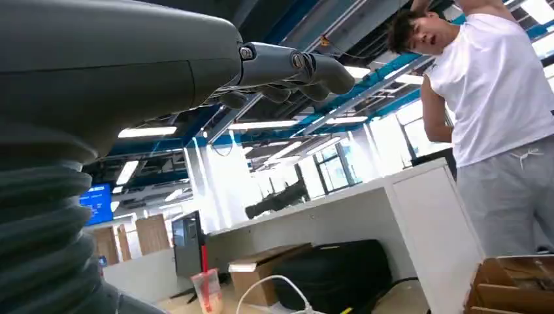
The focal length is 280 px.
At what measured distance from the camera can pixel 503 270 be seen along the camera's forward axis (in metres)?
0.281

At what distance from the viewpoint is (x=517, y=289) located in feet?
0.889

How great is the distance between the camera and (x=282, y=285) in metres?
0.725

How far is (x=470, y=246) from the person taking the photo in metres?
0.513

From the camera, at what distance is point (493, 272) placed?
29.2 cm

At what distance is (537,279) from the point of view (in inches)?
10.10

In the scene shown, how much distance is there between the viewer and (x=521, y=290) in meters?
0.269

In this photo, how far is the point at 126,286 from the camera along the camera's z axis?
132.5 centimetres
